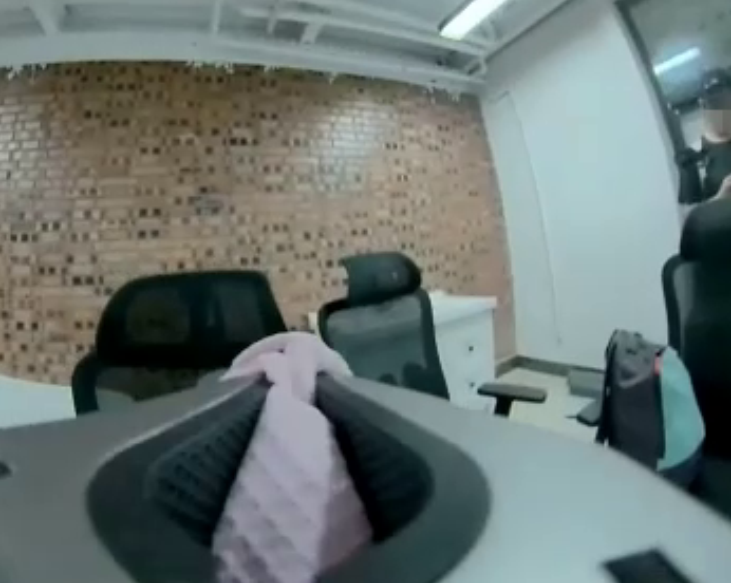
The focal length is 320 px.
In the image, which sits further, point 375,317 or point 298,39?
point 298,39

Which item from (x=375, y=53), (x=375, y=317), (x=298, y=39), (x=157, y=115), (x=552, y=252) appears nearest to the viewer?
(x=375, y=317)

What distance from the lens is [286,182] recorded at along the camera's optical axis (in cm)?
177.6

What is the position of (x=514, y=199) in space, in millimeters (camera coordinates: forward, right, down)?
(2552, 1264, -707)

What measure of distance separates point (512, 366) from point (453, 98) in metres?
2.309

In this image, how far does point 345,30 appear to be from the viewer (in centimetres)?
183.7

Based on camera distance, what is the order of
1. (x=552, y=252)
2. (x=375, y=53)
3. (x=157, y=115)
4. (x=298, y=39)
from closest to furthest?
(x=157, y=115)
(x=298, y=39)
(x=375, y=53)
(x=552, y=252)

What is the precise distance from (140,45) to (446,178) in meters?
2.356

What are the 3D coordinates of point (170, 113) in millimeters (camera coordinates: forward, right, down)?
(1405, -1113, -994)

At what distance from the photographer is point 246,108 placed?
1.615 metres

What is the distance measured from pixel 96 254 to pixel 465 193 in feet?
8.447

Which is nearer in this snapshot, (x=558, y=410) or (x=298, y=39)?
(x=298, y=39)

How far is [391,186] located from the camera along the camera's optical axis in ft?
6.980

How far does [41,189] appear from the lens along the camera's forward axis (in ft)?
3.662

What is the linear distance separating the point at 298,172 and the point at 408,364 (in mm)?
1286

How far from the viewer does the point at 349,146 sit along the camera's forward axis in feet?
6.429

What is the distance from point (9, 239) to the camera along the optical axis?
106.3 cm

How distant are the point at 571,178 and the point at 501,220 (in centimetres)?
69.2

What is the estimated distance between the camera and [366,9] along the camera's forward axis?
1441 mm

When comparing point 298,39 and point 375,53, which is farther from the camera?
point 375,53

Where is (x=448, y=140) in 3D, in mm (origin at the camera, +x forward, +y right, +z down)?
(2371, 709, -1166)

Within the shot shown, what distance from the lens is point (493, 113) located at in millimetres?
2472

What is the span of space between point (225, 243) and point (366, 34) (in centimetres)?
189.3
